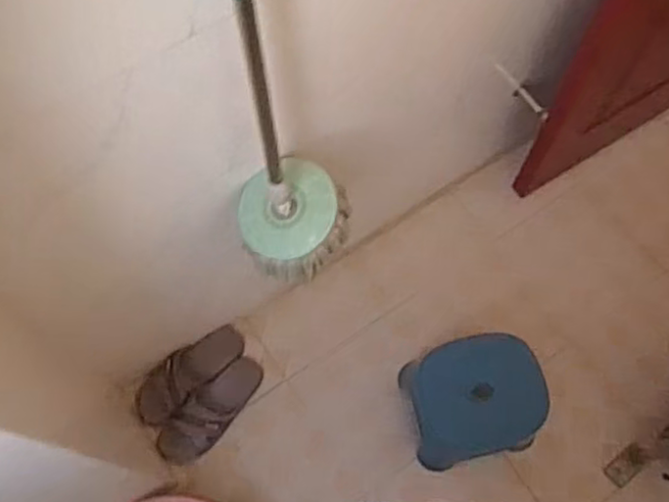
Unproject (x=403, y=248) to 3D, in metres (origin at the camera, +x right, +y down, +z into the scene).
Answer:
(0.170, -0.006, 1.686)

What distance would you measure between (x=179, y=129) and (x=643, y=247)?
46.05 inches

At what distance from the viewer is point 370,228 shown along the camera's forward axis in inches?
66.88

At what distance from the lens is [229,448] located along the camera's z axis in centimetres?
146.3

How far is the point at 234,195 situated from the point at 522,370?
0.666 meters

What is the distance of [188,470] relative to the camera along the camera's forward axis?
1425 millimetres

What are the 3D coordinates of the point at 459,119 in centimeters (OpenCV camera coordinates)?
(29.0, -30.5, 157.1)

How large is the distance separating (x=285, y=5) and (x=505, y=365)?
829 millimetres

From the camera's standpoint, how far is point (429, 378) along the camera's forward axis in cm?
138.0

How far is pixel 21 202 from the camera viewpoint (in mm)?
843

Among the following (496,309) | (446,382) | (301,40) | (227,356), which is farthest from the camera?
(496,309)

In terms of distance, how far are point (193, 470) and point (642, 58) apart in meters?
1.237

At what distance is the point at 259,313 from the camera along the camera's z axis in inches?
60.89

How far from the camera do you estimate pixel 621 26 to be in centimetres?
124.7

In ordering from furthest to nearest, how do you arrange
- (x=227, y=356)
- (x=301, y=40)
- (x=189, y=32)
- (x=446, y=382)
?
(x=227, y=356) > (x=446, y=382) > (x=301, y=40) > (x=189, y=32)

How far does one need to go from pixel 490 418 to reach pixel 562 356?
0.266 m

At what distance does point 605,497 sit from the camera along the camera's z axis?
1.445m

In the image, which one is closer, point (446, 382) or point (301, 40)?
point (301, 40)

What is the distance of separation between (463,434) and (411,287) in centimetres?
37.7

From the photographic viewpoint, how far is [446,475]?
1.434m

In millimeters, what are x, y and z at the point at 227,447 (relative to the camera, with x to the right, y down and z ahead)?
(-229, 421, 1463)

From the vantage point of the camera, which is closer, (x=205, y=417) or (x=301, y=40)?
(x=301, y=40)

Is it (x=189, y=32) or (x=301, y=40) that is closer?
(x=189, y=32)
